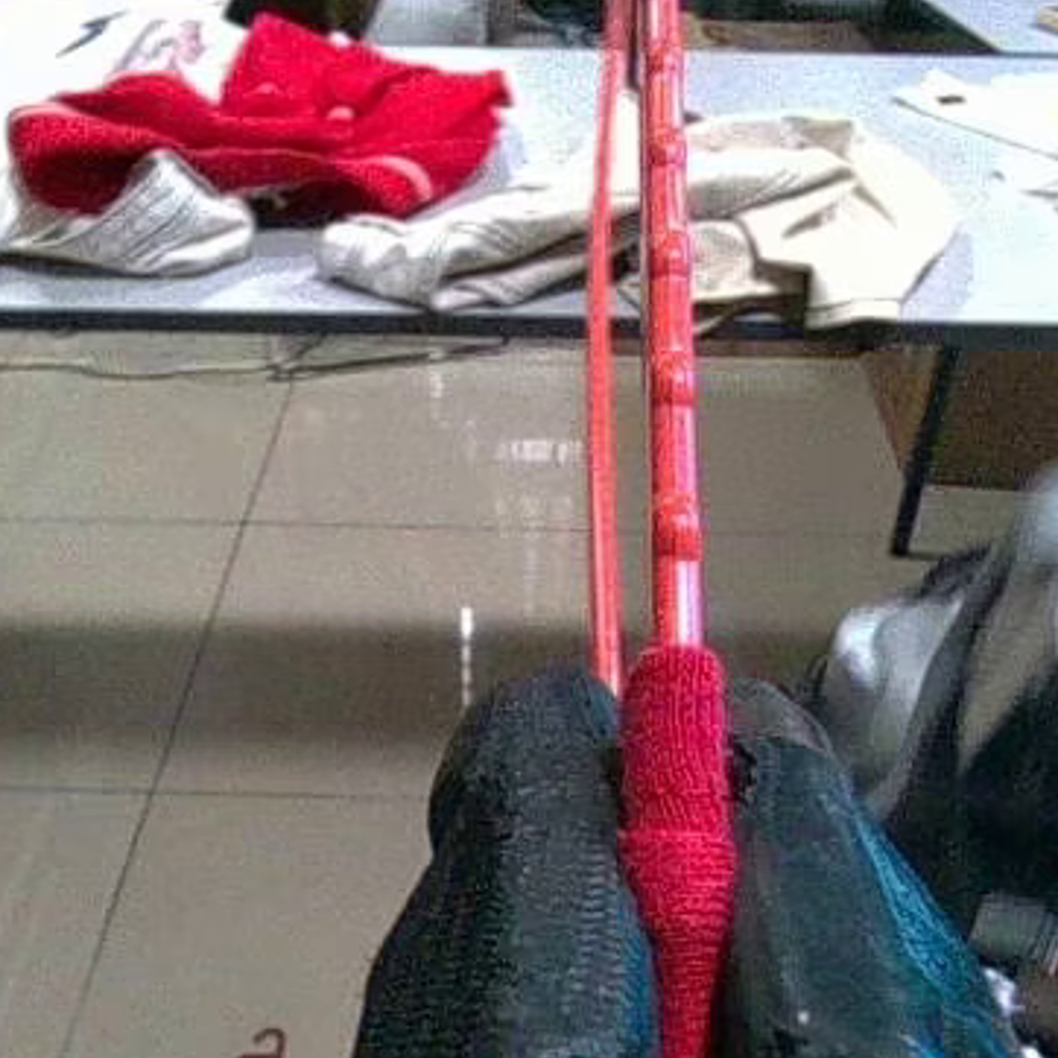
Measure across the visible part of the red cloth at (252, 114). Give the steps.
True size ~ 32.6 cm
Opposite edges: (19, 111), (495, 118)
Apparent size = sqrt((495 - 19)**2 + (118 - 111)**2) = 476 px
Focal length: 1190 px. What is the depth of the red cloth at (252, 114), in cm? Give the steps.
Distance = focal length * true size / apparent size = 1190 * 32.6 / 476 = 81.5 cm
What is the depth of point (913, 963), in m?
0.063
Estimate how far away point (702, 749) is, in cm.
7.3
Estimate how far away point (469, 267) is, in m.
0.740
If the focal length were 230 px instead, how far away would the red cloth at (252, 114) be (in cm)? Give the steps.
Distance = focal length * true size / apparent size = 230 * 32.6 / 476 = 15.8 cm
